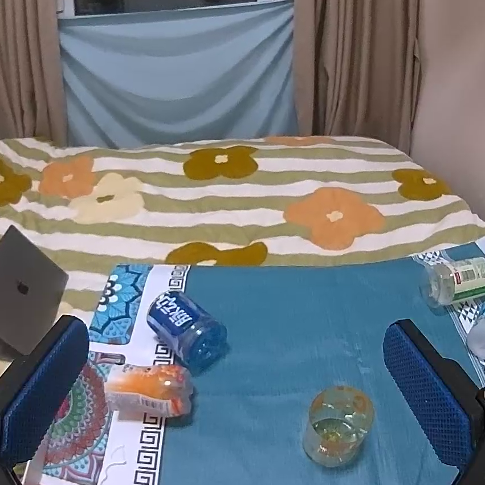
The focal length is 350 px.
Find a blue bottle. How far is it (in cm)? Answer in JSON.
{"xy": [187, 332], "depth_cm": 36.8}
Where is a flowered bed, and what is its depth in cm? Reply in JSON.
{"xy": [184, 207], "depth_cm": 100.2}
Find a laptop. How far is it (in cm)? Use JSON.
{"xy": [11, 298], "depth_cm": 60.1}
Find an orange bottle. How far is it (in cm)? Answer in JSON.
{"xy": [150, 389], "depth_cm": 31.0}
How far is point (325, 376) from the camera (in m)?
0.37
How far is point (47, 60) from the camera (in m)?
1.23
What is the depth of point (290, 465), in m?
0.28
